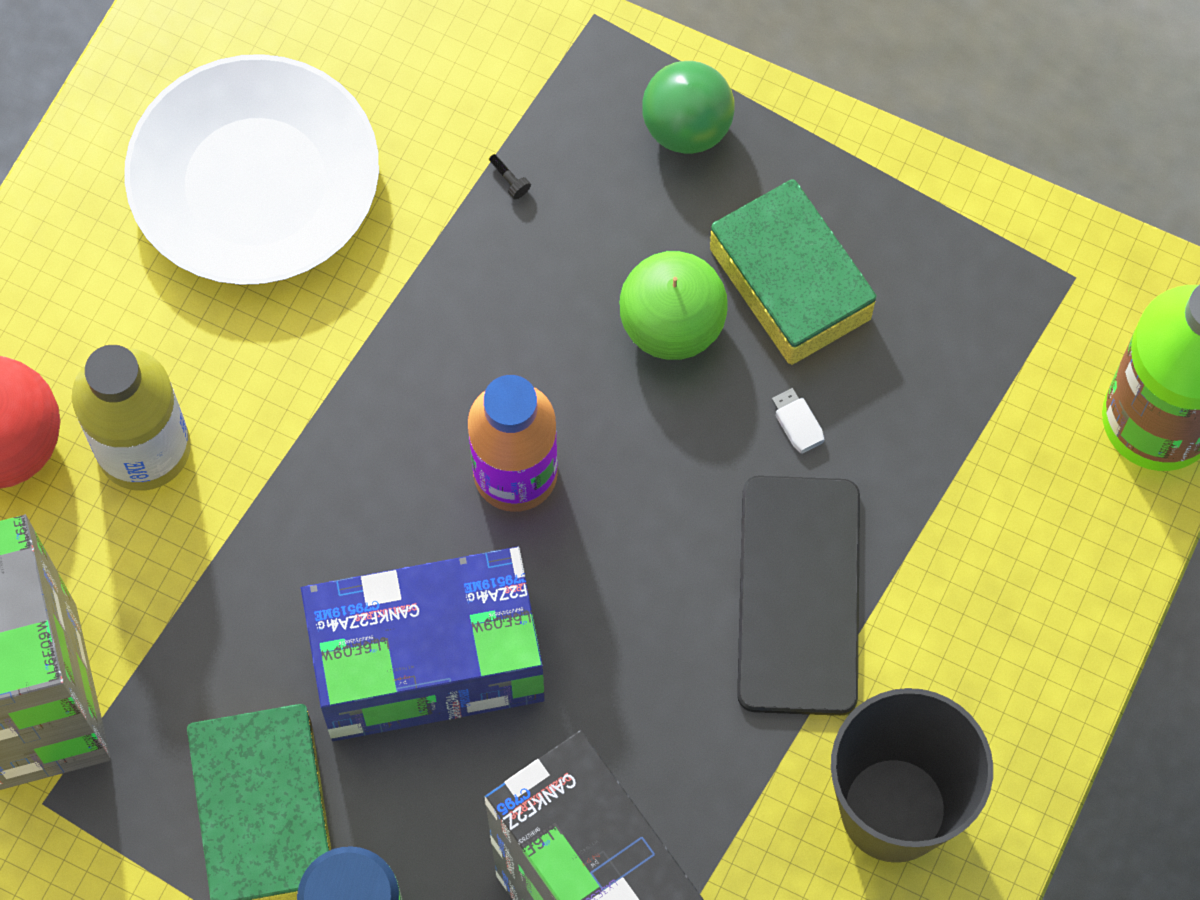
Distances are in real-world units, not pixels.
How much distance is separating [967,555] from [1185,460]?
0.464 ft

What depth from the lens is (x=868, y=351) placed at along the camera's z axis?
69.16 inches

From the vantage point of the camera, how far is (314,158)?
5.895 feet

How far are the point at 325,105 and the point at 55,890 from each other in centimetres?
50.6

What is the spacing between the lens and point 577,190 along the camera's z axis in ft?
5.885

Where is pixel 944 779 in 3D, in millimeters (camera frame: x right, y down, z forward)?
(195, 187, 1645)

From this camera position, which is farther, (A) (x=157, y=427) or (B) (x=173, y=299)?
(B) (x=173, y=299)

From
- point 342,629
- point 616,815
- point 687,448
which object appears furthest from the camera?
point 687,448

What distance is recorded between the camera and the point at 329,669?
1609 mm

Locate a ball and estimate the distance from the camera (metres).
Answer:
(688, 107), 1.754 metres

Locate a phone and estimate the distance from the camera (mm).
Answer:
[799,596], 1694 mm

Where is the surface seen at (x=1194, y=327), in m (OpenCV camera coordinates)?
(0.325, -0.067, 1.588)

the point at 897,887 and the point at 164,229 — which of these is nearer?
the point at 897,887

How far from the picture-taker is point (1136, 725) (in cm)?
249.7

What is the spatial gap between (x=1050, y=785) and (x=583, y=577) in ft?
0.969

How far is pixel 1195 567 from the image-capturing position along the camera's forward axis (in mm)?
2547

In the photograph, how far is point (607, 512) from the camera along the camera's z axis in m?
1.720

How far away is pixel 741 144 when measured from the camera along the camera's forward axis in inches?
71.06

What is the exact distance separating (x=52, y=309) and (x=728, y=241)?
412mm
